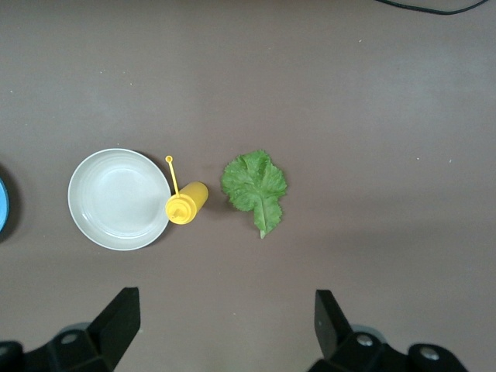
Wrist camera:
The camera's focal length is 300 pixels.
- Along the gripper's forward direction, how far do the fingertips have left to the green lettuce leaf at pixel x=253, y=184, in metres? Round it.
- approximately 0.41m
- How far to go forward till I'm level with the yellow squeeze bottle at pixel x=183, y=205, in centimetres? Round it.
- approximately 28cm
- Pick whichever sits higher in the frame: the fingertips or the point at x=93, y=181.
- the point at x=93, y=181
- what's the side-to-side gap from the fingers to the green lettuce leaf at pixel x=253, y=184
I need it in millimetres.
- 22mm right
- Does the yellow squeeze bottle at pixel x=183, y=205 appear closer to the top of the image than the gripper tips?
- yes
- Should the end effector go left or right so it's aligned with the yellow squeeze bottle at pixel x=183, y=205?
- left
